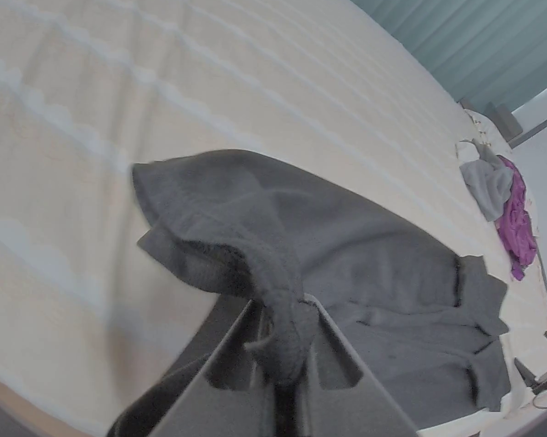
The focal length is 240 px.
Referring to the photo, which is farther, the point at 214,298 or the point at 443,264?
the point at 443,264

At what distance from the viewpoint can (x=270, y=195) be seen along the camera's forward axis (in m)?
0.143

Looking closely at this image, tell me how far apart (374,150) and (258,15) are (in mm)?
276

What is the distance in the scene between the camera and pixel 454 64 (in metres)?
1.125

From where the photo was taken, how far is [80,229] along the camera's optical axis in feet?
0.374

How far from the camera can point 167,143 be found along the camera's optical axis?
156 millimetres

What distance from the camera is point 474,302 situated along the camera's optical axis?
23.3cm

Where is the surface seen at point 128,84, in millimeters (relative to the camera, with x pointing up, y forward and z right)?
(100, 152, -117)

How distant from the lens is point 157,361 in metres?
0.115

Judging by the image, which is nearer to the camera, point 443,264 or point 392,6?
point 443,264

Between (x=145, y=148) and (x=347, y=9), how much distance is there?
0.916m

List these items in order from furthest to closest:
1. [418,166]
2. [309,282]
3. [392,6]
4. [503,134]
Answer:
[503,134] → [392,6] → [418,166] → [309,282]

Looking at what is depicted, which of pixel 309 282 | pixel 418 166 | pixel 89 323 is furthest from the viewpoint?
pixel 418 166

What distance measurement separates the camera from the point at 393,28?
1.073 m

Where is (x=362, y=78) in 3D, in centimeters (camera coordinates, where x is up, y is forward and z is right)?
(26.0, 37.9, 16.8)

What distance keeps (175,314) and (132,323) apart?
0.95 inches

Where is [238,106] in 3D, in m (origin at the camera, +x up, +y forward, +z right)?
(0.103, 0.202, -0.033)

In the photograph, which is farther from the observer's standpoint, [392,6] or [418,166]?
[392,6]

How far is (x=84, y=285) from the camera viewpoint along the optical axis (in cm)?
10.8

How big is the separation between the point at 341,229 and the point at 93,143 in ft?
0.587

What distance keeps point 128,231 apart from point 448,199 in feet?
1.588

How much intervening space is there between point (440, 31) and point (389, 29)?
0.341 m

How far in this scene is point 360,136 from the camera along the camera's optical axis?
28.9cm
